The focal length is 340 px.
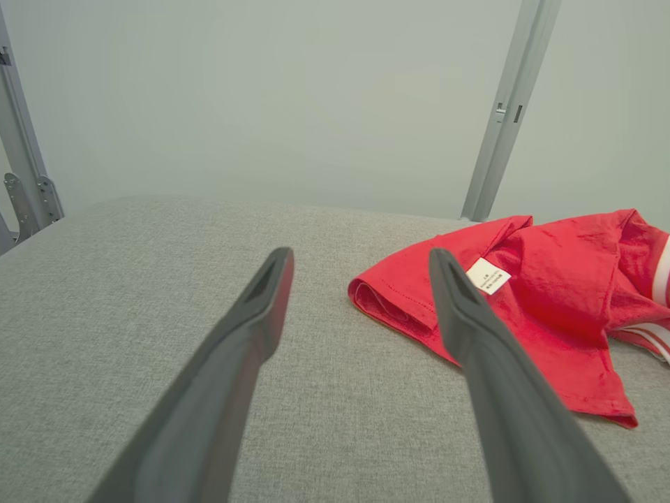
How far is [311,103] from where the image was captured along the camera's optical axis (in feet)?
2.237

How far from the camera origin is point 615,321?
0.255 m

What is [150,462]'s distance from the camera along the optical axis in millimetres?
52

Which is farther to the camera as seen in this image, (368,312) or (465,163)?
(465,163)

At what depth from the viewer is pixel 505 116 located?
68.4 cm

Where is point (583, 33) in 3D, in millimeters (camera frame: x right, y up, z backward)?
(475, 417, -600)

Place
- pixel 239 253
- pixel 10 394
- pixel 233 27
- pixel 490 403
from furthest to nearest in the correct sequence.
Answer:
pixel 233 27
pixel 239 253
pixel 10 394
pixel 490 403

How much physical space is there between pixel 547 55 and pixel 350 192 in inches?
18.79

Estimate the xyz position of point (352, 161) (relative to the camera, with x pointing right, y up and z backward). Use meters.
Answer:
(0.038, 0.199, -0.741)

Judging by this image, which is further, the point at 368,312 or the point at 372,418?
the point at 368,312

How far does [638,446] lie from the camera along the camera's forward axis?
0.207 m

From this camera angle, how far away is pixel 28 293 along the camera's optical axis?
0.942 feet

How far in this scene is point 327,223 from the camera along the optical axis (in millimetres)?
426

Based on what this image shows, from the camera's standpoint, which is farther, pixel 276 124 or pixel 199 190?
pixel 199 190

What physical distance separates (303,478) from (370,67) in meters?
0.668

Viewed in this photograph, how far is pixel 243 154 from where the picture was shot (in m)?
0.741

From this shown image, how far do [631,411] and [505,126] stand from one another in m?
0.628

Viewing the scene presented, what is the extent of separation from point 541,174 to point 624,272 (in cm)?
55.0

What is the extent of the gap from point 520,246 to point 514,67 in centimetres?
51.6

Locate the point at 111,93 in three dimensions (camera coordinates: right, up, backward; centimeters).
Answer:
(-45.1, 31.9, -68.2)

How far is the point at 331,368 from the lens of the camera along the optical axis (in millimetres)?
241

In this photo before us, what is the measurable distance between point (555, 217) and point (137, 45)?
974 mm

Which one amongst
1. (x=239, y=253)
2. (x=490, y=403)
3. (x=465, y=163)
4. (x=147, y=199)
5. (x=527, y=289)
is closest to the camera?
(x=490, y=403)
